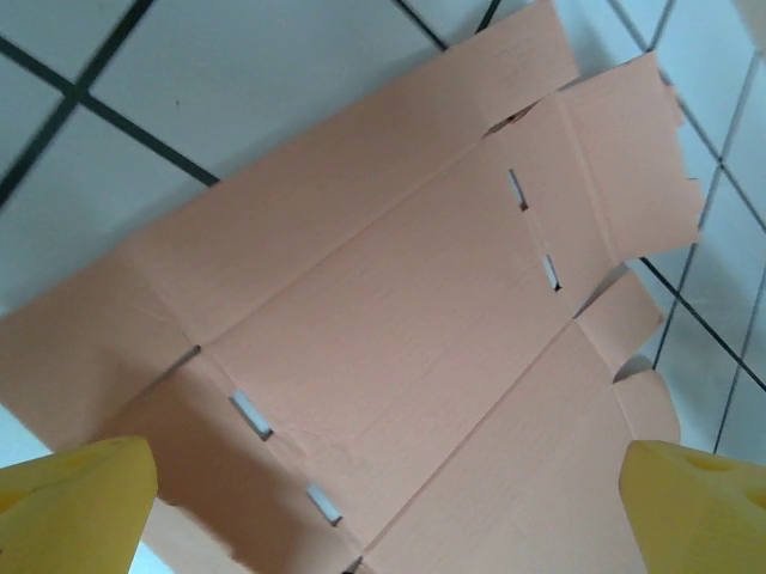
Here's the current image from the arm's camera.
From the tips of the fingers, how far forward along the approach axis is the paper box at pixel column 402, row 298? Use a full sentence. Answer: In the gripper's forward direction, the gap from the tips to the paper box at pixel column 402, row 298 measures 3.8 in.
